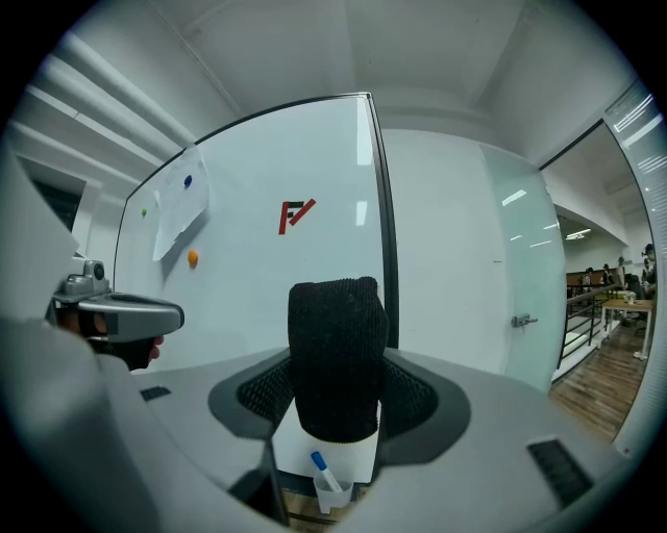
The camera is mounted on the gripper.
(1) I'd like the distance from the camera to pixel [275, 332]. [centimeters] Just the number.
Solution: 22.2
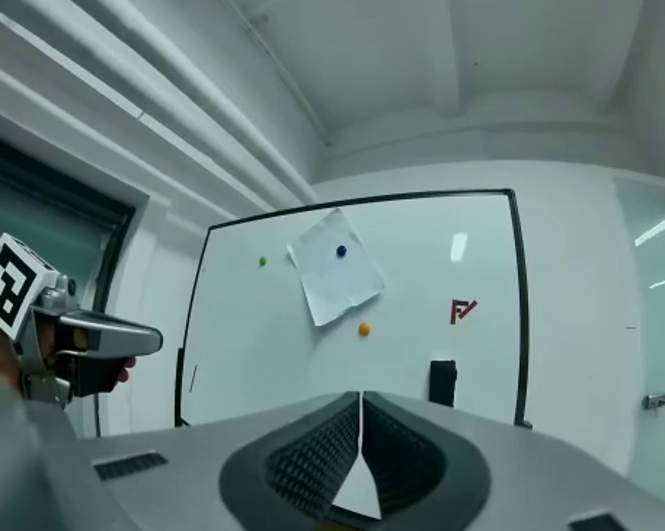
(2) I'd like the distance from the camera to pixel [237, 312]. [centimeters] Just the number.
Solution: 74.0
